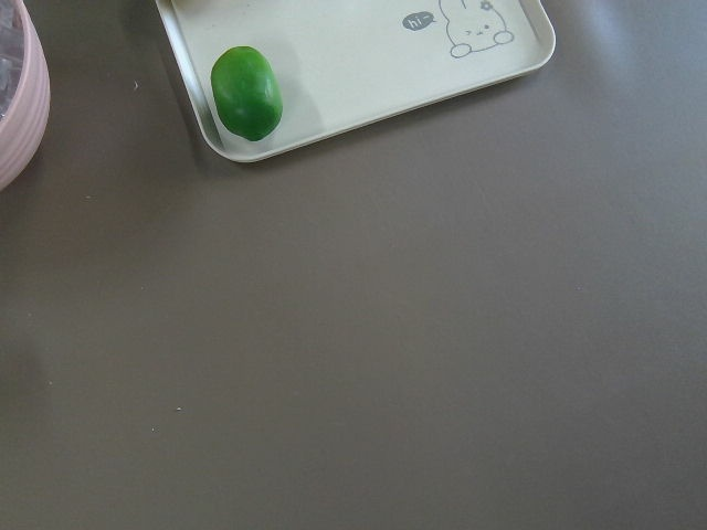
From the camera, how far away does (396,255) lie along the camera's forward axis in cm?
39.6

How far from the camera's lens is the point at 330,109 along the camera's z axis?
0.406m

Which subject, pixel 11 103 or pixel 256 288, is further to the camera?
pixel 256 288

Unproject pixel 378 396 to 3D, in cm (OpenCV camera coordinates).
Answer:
(1.8, 9.4, 37.6)

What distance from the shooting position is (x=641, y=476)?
37.8cm

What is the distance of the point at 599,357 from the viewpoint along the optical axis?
39.3 centimetres

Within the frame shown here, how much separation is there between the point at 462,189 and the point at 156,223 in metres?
0.238

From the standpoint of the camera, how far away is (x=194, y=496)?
13.93 inches

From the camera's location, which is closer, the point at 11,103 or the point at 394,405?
the point at 11,103

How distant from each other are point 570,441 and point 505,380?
6.4 centimetres

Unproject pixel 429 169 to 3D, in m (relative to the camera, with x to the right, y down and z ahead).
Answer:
(0.060, -0.079, 0.411)

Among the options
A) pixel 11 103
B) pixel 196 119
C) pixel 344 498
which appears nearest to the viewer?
pixel 11 103

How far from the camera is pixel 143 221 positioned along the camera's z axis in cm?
38.6

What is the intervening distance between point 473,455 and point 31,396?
316 millimetres

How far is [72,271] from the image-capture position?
37.6 centimetres

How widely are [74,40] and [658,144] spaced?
0.486m

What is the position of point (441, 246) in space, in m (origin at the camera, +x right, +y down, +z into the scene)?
(0.068, -0.017, 0.400)

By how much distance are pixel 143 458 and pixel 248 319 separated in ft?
0.389

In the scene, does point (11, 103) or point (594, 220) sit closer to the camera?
point (11, 103)

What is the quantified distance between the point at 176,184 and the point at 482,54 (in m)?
0.270

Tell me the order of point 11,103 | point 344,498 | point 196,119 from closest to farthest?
point 11,103 → point 344,498 → point 196,119

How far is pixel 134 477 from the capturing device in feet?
1.159

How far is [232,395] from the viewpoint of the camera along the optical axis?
368mm
